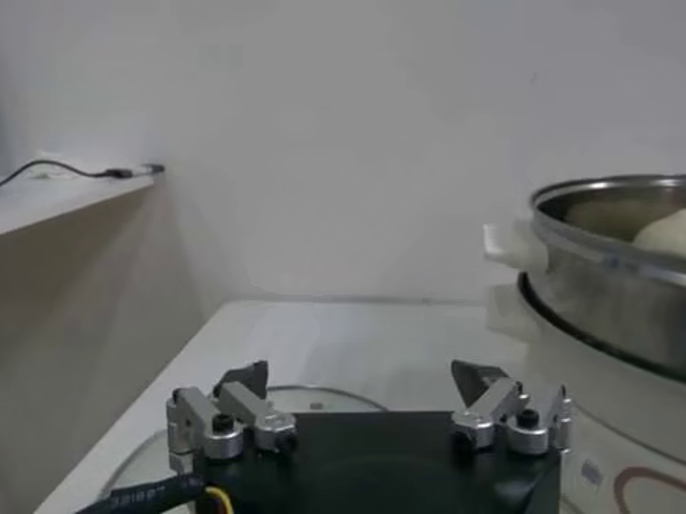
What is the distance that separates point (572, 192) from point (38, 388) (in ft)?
3.134

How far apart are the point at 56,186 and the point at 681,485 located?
2.318 ft

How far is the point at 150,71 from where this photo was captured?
0.665m

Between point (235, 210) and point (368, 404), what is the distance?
0.376 meters

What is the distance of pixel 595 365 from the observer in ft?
0.965

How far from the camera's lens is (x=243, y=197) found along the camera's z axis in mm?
701

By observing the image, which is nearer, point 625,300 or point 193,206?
point 625,300

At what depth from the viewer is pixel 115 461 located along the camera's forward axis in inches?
16.42

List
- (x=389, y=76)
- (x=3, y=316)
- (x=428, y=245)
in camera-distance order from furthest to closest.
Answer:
(x=3, y=316), (x=428, y=245), (x=389, y=76)

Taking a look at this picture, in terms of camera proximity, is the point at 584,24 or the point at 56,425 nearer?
the point at 584,24

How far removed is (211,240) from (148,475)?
1.303ft

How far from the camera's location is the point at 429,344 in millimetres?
596

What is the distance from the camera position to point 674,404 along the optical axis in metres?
0.261

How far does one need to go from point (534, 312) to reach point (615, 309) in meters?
0.071

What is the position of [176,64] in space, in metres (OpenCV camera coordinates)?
(-0.240, -0.276, 0.657)

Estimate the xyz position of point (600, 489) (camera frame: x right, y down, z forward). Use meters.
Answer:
(0.175, 0.158, 0.310)

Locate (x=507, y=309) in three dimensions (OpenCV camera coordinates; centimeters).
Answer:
(13.4, 4.3, 37.4)

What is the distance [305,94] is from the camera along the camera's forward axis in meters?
0.644

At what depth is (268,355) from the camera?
58.2 centimetres

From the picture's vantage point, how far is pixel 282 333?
633 mm

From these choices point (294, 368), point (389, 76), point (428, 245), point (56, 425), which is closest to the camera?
point (294, 368)

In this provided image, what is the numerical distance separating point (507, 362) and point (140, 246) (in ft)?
1.909
